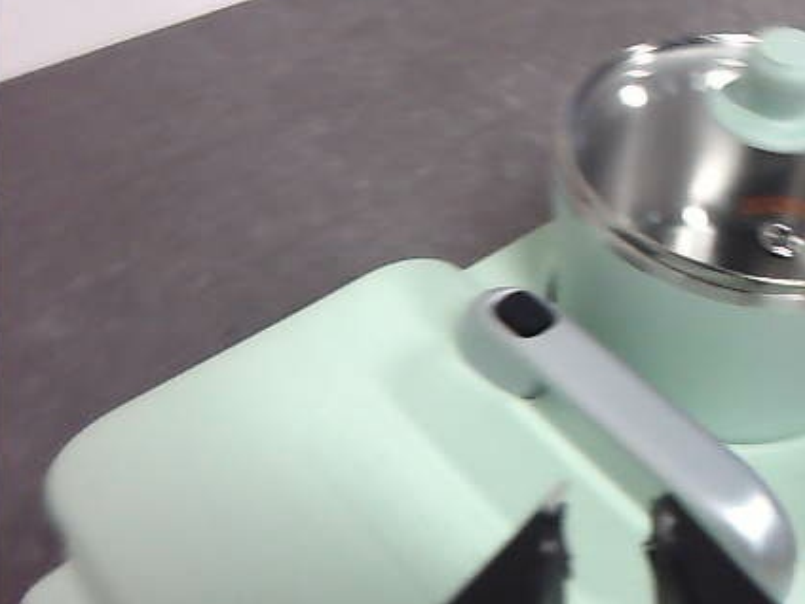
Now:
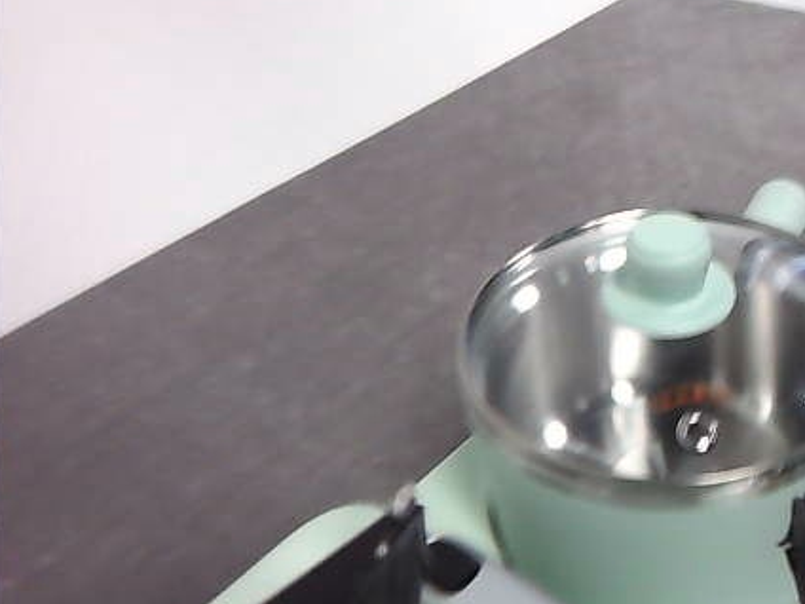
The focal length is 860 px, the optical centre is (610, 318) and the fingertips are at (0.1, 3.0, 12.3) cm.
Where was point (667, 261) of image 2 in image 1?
[789, 73]
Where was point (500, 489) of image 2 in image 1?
[566, 273]
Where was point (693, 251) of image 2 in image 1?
out of view
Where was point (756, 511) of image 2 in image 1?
out of view
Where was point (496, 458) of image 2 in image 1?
[576, 236]
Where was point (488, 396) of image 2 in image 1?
[584, 171]
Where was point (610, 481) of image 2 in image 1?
[687, 265]
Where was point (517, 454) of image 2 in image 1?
[604, 229]
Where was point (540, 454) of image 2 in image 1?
[624, 232]
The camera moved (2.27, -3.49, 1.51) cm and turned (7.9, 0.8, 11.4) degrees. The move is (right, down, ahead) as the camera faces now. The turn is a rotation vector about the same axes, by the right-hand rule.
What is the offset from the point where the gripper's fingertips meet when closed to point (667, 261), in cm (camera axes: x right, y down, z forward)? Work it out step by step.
Same point in image 1: (789, 73)
Lens distortion: small
With the camera's turn undone = (789, 73) rotated by (-7.9, -0.8, -11.4) degrees = (733, 169)
Parallax in y = 169 − 261 = -92 px
Pixels from centre = 169 − 318 = -149 px
Depth = (focal length × move down − pixels from centre × move ahead) ÷ parallax = (860 × (-3.49) − (-149) × 1.51) ÷ (-92) = (-3001.4 − (-224.99)) ÷ (-92) = -2776.41 ÷ (-92) = 30.2 cm
Right of the camera = (x − centre x) × depth ÷ focal length = (667 − 610) × 30.2 ÷ 860 = 2.0 cm
Down from the camera = (y − centre y) × depth ÷ focal length = (261 − 318) × 30.2 ÷ 860 = -2.0 cm
From the fingertips = (right, down, depth) − fingertips = (2.0, -2.0, 30.2) − (0.1, 3.0, 12.3) = (1.9, -5.0, 17.9) cm
Would the fingertips close on that exact spot? no
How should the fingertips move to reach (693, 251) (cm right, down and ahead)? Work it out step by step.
Same point in image 1: out of view, so can't triangulate
Estimated depth ≈ 30.6 cm
Right of the camera = (x − centre x) × depth ÷ focal length = (693 − 610) × 30.6 ÷ 860 = 3.0 cm
Down from the camera = (y − centre y) × depth ÷ focal length = (251 − 318) × 30.6 ÷ 860 = -2.4 cm
From the fingertips = (right, down, depth) − fingertips = (3.0, -2.4, 30.6) − (0.1, 3.0, 12.3) = (2.9, -5.4, 18.3) cm
Would the fingertips close on that exact spot? no
